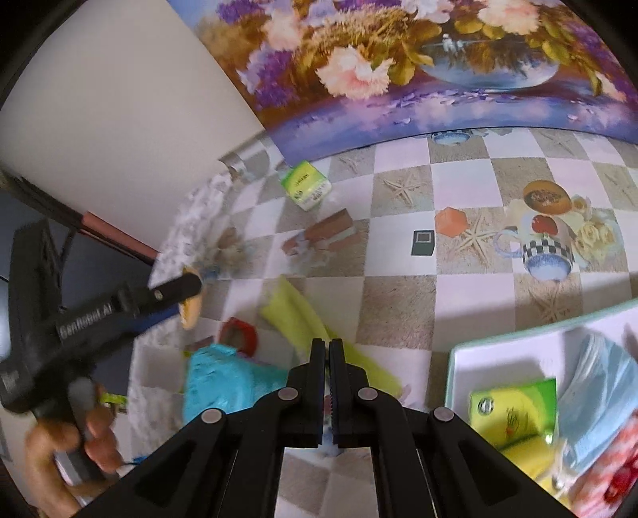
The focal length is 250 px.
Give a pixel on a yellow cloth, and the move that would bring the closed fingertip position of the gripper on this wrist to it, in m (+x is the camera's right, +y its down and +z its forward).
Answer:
(302,318), offset (-0.021, 0.001, 0.105)

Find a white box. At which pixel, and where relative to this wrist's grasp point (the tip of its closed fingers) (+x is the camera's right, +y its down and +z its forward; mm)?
(514,342), offset (127, 5, -6)

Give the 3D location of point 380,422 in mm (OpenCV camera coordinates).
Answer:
(17, 42, 63)

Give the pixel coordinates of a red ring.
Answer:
(239,334)

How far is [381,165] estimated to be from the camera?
25.3 centimetres

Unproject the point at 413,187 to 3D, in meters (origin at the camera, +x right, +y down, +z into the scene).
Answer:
(0.091, -0.094, 0.222)

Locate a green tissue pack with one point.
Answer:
(514, 414)

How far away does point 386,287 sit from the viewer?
8.07 inches

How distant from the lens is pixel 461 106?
184mm

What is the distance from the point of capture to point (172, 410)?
321mm

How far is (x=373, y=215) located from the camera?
0.24 meters

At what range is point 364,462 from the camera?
0.16 meters

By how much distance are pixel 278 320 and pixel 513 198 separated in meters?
0.26

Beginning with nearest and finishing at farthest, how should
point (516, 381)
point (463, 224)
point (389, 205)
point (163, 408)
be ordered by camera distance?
point (516, 381)
point (463, 224)
point (389, 205)
point (163, 408)

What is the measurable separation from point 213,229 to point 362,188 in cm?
29.5

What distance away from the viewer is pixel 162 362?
0.723 feet

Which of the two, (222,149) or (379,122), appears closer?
(379,122)

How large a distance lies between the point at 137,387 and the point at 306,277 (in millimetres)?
552

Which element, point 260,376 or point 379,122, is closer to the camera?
point 260,376

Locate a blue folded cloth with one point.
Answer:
(598, 398)

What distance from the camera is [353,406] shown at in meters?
0.07

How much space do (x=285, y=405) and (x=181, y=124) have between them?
0.57 metres
